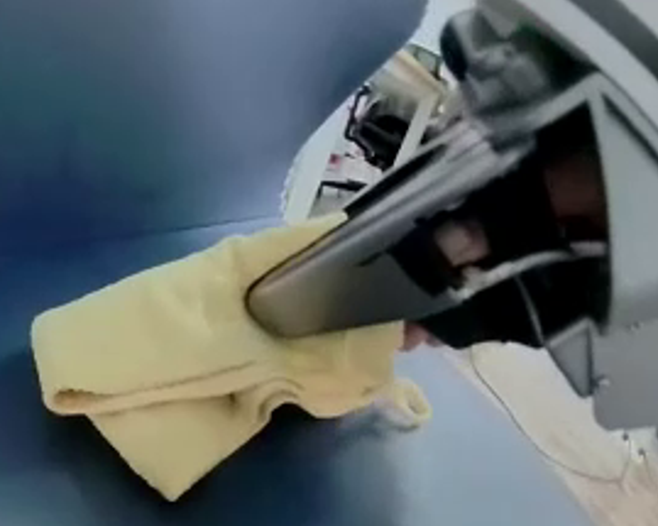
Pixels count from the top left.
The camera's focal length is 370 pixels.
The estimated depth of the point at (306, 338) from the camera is 14.8 cm.
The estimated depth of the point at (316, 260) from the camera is 12.7 cm.
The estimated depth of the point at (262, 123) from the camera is 28.3 cm.
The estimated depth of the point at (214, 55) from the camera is 22.1 cm.
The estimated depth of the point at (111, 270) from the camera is 18.8 cm.
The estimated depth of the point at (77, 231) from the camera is 20.2 cm.
